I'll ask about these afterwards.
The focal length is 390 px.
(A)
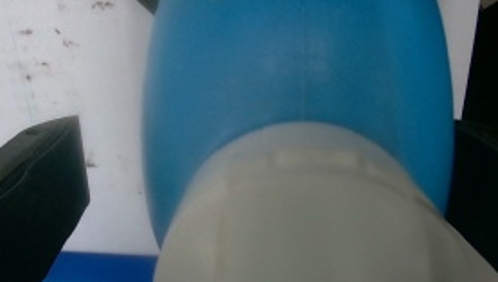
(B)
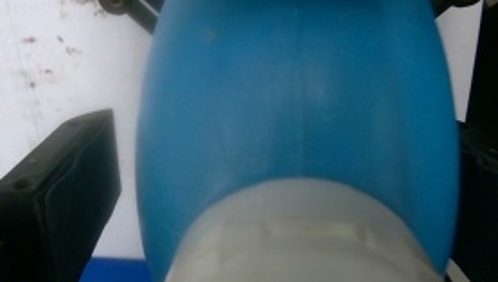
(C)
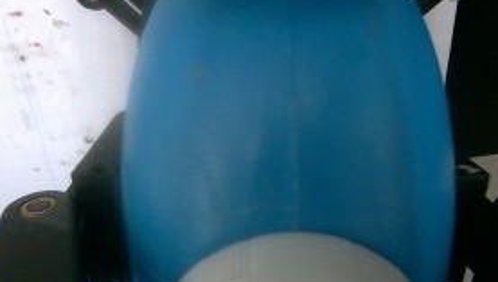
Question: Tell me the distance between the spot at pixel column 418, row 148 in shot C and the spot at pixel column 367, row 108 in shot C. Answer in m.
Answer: The distance of the spot at pixel column 418, row 148 in shot C from the spot at pixel column 367, row 108 in shot C is about 0.011m.

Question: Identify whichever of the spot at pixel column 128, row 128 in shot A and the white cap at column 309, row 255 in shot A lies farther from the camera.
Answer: Of the spot at pixel column 128, row 128 in shot A and the white cap at column 309, row 255 in shot A, the one with the larger depth is the spot at pixel column 128, row 128 in shot A.

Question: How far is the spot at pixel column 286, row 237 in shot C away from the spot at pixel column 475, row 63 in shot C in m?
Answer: The Euclidean distance from the spot at pixel column 286, row 237 in shot C to the spot at pixel column 475, row 63 in shot C measures 0.396m.

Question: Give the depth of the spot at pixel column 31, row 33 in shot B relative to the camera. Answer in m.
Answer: Looking through the camera, the spot at pixel column 31, row 33 in shot B is about 0.252m away.

